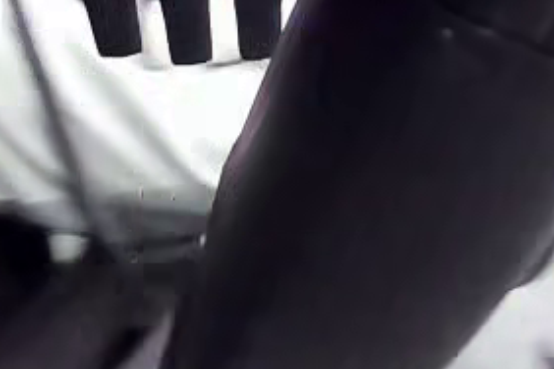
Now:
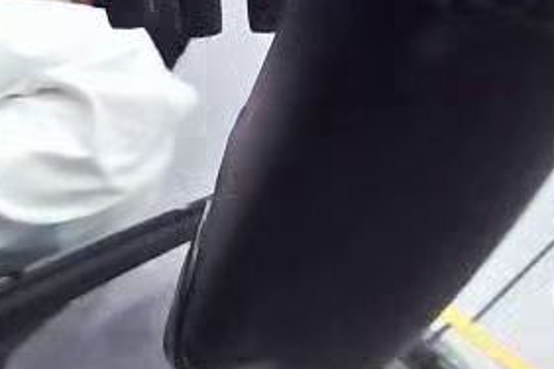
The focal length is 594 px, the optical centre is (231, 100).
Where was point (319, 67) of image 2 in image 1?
on the gripper
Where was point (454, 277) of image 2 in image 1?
on the gripper
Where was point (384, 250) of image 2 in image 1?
on the gripper
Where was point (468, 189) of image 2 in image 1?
on the gripper
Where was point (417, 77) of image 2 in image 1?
on the gripper
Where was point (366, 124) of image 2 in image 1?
on the gripper
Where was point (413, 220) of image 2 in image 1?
on the gripper
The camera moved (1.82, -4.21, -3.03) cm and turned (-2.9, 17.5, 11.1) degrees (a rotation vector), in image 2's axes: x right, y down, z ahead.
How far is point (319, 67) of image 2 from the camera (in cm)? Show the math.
In image 1: it moves with the camera, so can't triangulate
Estimated depth ~ 5.9 cm
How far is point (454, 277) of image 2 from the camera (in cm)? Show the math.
In image 1: it moves with the camera, so can't triangulate
Estimated depth ~ 6.5 cm
